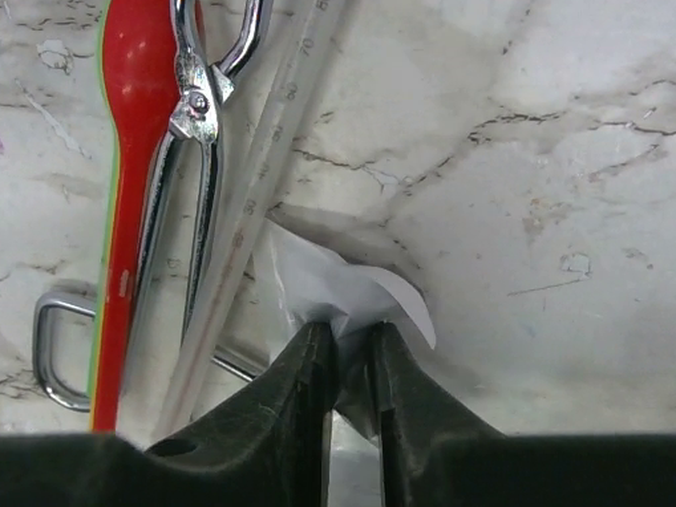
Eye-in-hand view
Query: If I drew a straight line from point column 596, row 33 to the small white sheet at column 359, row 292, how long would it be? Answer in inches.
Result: 3.0 inches
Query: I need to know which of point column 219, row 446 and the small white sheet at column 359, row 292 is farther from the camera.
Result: the small white sheet at column 359, row 292
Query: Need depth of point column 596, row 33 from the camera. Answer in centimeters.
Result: 10.8 centimeters
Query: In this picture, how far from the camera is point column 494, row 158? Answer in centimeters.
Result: 12.4 centimeters
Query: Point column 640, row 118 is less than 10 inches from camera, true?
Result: yes
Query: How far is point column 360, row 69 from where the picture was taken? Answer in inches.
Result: 4.8 inches
